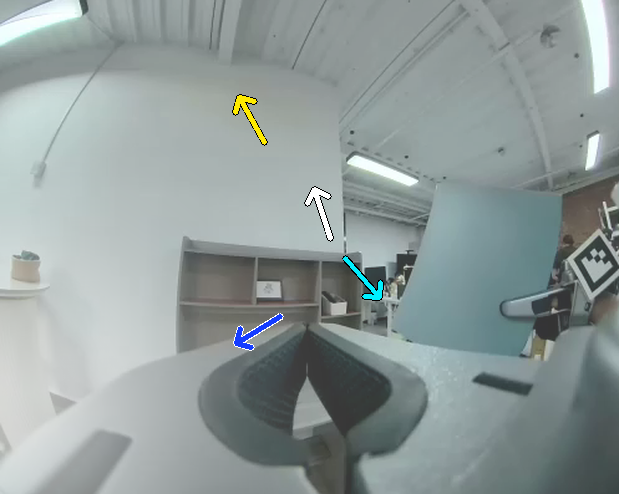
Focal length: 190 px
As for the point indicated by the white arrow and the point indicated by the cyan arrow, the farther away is the point indicated by the cyan arrow.
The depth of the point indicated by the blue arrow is 84 millimetres.
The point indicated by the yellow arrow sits 952 millimetres from the camera.
